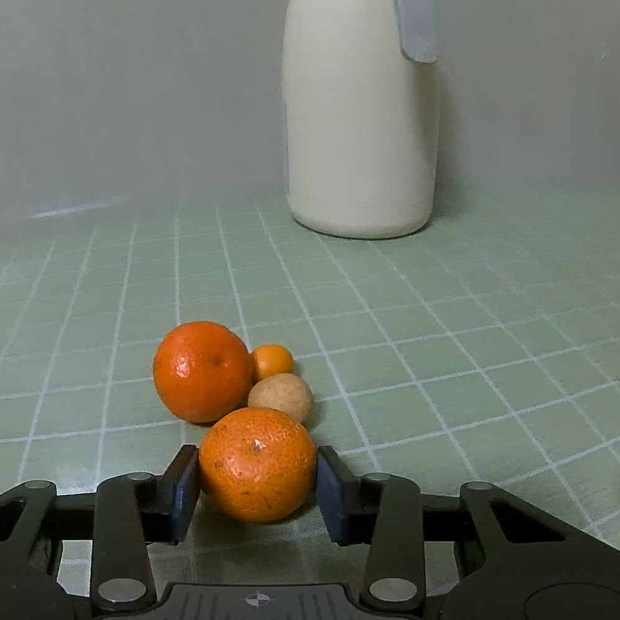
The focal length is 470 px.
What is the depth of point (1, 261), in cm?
39.8
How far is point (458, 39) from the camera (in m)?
0.386
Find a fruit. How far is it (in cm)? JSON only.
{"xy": [256, 455], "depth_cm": 14.6}
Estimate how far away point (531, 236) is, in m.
0.367
